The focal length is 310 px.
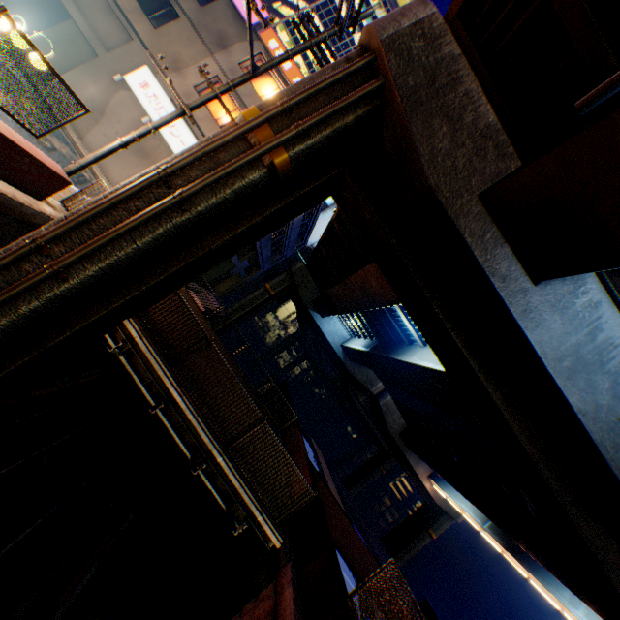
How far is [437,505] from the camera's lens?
3409 cm

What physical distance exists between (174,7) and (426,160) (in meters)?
21.2

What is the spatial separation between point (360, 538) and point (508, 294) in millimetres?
12164

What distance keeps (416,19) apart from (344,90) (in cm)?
190

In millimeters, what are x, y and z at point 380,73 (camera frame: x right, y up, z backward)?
(1459, 4922, -6441)

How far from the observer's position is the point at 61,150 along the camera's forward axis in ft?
41.6

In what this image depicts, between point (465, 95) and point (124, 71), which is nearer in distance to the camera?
point (465, 95)

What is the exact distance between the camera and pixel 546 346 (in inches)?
246

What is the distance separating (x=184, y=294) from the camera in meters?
15.8

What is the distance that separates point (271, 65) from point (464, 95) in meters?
4.96

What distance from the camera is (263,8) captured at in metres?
6.41

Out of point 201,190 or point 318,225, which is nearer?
point 201,190

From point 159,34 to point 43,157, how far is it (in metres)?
17.4

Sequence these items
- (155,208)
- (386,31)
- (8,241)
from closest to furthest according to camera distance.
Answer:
1. (155,208)
2. (386,31)
3. (8,241)

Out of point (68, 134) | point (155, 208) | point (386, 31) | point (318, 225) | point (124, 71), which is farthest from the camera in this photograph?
point (318, 225)

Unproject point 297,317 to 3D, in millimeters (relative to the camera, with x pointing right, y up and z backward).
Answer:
(-2194, -1316, -56156)

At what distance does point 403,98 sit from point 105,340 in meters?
16.4

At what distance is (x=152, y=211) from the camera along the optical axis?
18.7 feet

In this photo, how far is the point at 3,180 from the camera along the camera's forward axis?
5.81 meters

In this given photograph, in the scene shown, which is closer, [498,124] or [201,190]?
[201,190]

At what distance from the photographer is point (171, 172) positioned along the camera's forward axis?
19.0 ft

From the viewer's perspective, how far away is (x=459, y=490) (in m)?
23.5

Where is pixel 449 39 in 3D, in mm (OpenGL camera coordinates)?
(2843, 5537, -6340)
